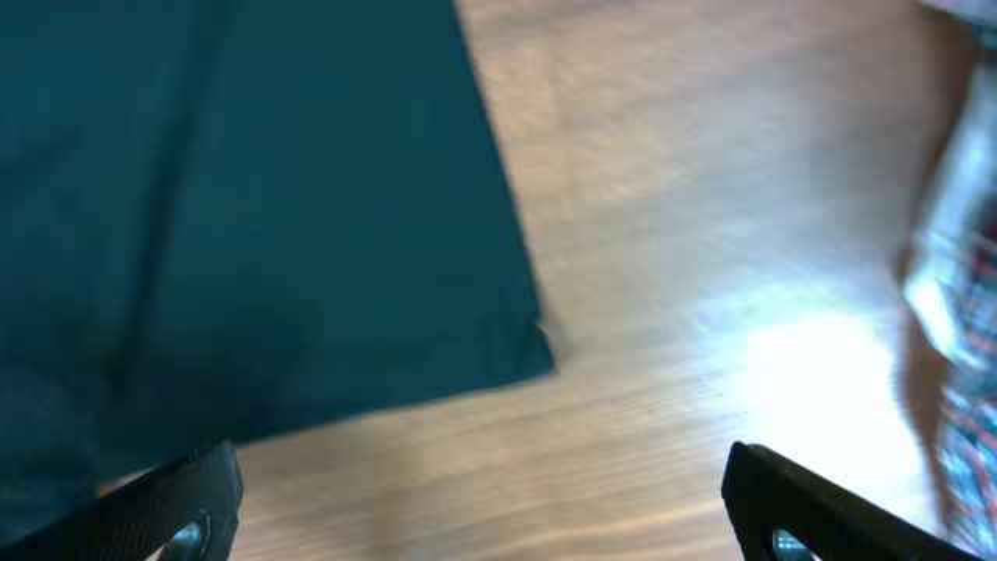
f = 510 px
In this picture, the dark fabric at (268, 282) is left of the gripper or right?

left

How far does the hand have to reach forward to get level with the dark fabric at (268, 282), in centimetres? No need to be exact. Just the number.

22

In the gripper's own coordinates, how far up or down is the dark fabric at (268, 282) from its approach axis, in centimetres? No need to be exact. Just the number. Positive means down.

7

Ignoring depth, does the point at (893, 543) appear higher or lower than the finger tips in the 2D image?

lower

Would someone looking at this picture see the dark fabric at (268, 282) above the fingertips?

yes

